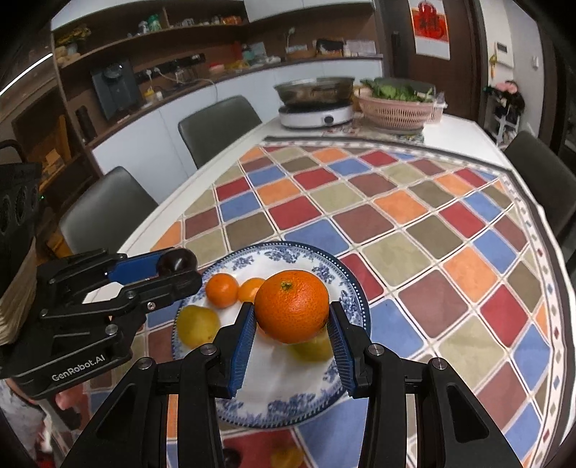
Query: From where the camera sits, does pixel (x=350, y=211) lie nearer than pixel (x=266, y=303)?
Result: no
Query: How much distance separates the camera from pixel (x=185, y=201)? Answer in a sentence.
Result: Pixel (x=185, y=201) sits about 44.5 cm away.
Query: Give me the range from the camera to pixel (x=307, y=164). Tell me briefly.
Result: 44.5 cm, roughly.
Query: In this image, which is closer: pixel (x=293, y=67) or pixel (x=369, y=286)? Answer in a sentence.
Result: It's pixel (x=369, y=286).
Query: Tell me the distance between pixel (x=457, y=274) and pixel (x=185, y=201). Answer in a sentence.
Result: It comes to 51.3 cm.
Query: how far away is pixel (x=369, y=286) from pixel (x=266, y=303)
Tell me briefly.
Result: About 16.2 cm.
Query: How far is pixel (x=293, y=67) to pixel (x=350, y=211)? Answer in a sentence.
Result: I get 174.3 cm.
